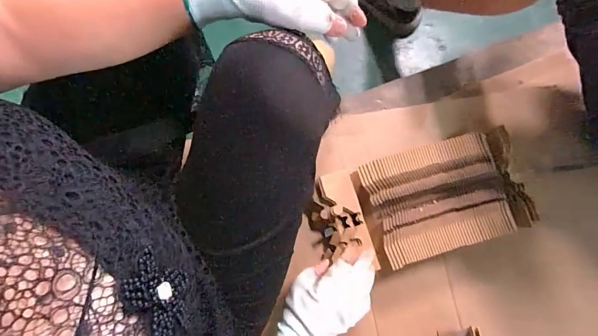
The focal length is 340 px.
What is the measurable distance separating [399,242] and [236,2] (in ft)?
1.259

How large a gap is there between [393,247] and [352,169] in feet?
0.505

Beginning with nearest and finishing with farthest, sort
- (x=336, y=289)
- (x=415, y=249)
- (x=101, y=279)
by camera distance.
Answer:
(x=101, y=279) < (x=336, y=289) < (x=415, y=249)

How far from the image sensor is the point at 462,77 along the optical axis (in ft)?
2.087

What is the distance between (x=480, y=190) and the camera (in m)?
0.546

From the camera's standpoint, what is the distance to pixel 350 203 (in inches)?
20.59

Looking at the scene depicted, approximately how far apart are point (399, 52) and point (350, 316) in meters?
0.601

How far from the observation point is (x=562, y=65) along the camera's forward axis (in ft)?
2.105

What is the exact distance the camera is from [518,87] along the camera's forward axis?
63.6cm

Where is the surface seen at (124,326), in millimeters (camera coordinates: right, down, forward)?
(-91, 83, 175)

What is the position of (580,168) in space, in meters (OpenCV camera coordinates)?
(0.499, 0.000, 0.593)

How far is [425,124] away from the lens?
60.5cm

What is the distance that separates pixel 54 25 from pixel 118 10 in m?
0.050

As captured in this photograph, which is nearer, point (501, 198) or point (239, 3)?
point (239, 3)

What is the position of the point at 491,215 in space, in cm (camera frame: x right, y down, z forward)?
(29.2, 7.2, 50.9)

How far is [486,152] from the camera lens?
0.528 meters

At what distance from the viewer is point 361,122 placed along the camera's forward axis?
60.2cm

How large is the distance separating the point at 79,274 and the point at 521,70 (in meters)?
0.755

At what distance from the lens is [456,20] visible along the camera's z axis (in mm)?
773

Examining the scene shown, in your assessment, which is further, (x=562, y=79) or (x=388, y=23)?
(x=388, y=23)

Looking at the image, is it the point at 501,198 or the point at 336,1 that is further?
the point at 501,198

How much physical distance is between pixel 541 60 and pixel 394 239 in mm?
477

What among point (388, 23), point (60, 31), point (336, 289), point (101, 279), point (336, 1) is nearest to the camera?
point (101, 279)
